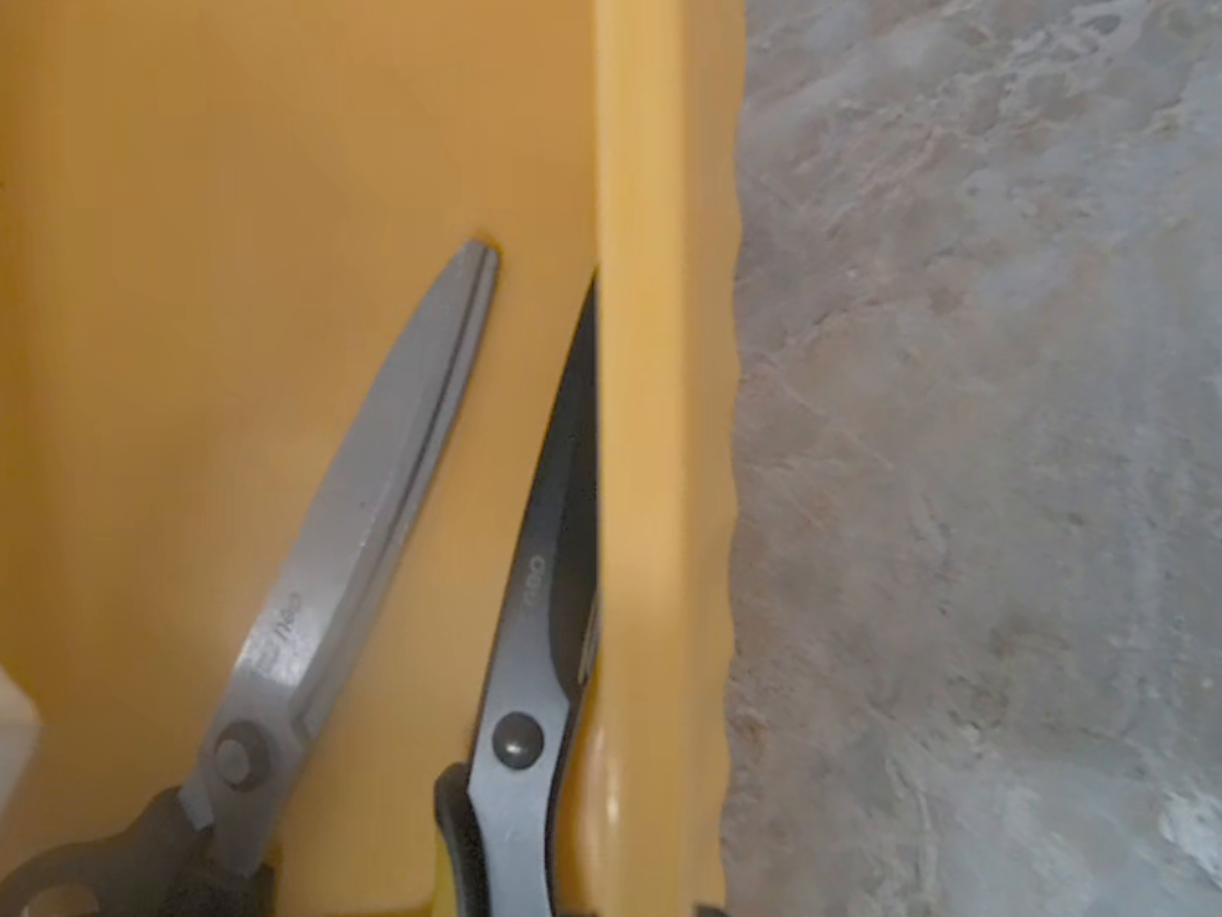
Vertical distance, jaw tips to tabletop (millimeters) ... 69
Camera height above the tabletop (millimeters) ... 166
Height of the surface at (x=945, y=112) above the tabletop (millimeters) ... 0
